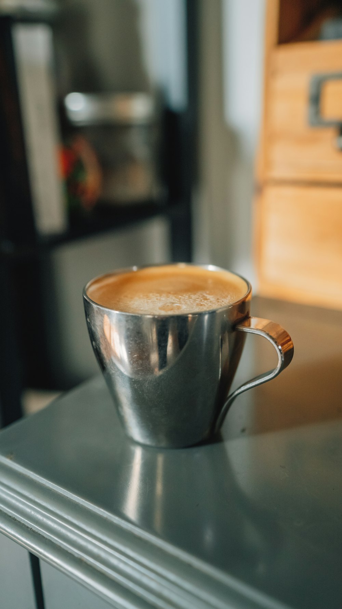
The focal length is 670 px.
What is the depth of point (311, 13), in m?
0.519
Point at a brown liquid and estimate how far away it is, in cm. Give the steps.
Pixel: (167, 290)
Edge pixels: (87, 292), (246, 287)
Size in the image = sqrt((246 - 87)^2 + (292 - 287)^2) = 159 px
Real size ≈ 8.0 cm
Distance from the camera = focal length * real size / size in the image = 670 * 8.0 / 159 = 33.7 cm
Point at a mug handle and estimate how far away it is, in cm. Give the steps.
Pixel: (279, 346)
Edge pixels: (217, 430), (278, 325)
Size in the image = sqrt((278 - 217)^2 + (430 - 325)^2) = 121 px
Real size ≈ 5.4 cm
Distance from the camera = focal length * real size / size in the image = 670 * 5.4 / 121 = 29.9 cm
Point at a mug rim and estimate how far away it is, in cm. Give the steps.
Pixel: (161, 265)
Edge pixels: (82, 292), (251, 289)
Size in the image = sqrt((251 - 82)^2 + (292 - 289)^2) = 169 px
Real size ≈ 8.9 cm
Distance from the camera = focal length * real size / size in the image = 670 * 8.9 / 169 = 35.3 cm
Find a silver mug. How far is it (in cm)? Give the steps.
Pixel: (176, 365)
Edge pixels: (103, 374), (291, 352)
Size in the image = sqrt((291 - 103)^2 + (374 - 352)^2) = 189 px
Real size ≈ 8.4 cm
Distance from the camera = focal length * real size / size in the image = 670 * 8.4 / 189 = 29.8 cm
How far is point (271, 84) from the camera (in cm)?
47.8
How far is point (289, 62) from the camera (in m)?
0.463
